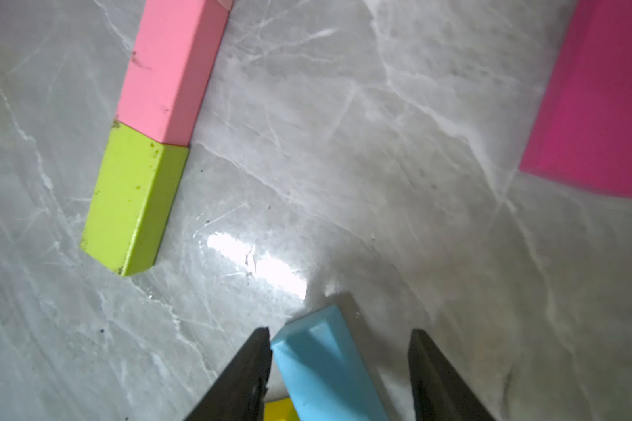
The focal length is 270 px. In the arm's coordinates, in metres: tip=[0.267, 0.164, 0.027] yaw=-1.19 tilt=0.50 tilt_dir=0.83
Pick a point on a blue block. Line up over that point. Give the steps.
Blue block: pixel (330, 387)
Going straight down, the gripper lands at: (345, 335)
Offset right in the picture: about -0.004 m
Offset up in the picture: about -0.017 m
Picture right, in the arm's axes = (cos(yaw), sin(yaw)) = (cos(-1.19), sin(-1.19)) = (0.372, -0.928)
Picture up, in the arm's axes = (-sin(yaw), cos(yaw)) = (0.928, 0.372)
Move = offset right * picture right + offset up * picture up = -0.004 * (0.372, -0.928) + (-0.017) * (0.928, 0.372) = (-0.017, -0.003) m
New position = tip + move = (0.267, 0.164) + (-0.017, -0.003) = (0.250, 0.161) m
Length of the move = sqrt((-0.017)^2 + (-0.003)^2) = 0.017 m
Lined up before moving (within 0.02 m)? 0.017 < 0.02, so yes
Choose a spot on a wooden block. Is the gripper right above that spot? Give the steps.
Wooden block: pixel (142, 165)
Going straight down, the gripper lands at: (345, 335)
Offset right in the picture: about -0.089 m
Offset up in the picture: about 0.060 m
Picture right, in the arm's axes = (cos(yaw), sin(yaw)) = (cos(-1.19), sin(-1.19)) = (0.372, -0.928)
Picture up, in the arm's axes = (-sin(yaw), cos(yaw)) = (0.928, 0.372)
Move = offset right * picture right + offset up * picture up = -0.089 * (0.372, -0.928) + 0.060 * (0.928, 0.372) = (0.023, 0.105) m
New position = tip + move = (0.267, 0.164) + (0.023, 0.105) = (0.290, 0.269) m
Length of the move = sqrt(0.023^2 + 0.105^2) = 0.107 m
Lined up (within 0.02 m)? 0.107 >= 0.02, so no
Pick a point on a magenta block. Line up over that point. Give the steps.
Magenta block: pixel (182, 25)
Going straight down, the gripper lands at: (345, 335)
Offset right in the picture: about -0.067 m
Offset up in the picture: about 0.113 m
Picture right, in the arm's axes = (cos(yaw), sin(yaw)) = (cos(-1.19), sin(-1.19)) = (0.372, -0.928)
Picture up, in the arm's axes = (-sin(yaw), cos(yaw)) = (0.928, 0.372)
Move = offset right * picture right + offset up * picture up = -0.067 * (0.372, -0.928) + 0.113 * (0.928, 0.372) = (0.080, 0.104) m
New position = tip + move = (0.267, 0.164) + (0.080, 0.104) = (0.347, 0.268) m
Length of the move = sqrt(0.080^2 + 0.104^2) = 0.131 m
Lined up before moving (within 0.02 m)? 0.131 >= 0.02, so no
